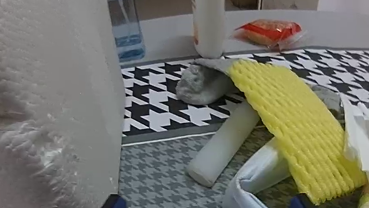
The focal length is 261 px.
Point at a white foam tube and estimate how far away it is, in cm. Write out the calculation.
Pixel: (227, 146)
Opposite edges: (213, 135), (236, 153)
Apparent size = √((236 − 213)² + (153 − 135)²) = 29 px
Real size ≈ 2.2 cm
Depth = focal length × real size / apparent size = 261 × 2.2 / 29 = 19.8 cm
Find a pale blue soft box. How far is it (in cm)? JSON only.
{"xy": [247, 205], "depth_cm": 11.7}
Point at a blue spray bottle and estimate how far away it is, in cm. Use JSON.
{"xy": [125, 23], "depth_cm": 28.5}
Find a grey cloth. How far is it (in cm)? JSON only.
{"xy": [201, 87], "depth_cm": 24.3}
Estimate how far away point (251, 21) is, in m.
0.40
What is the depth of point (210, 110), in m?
0.24
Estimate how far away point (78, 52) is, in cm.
12.1
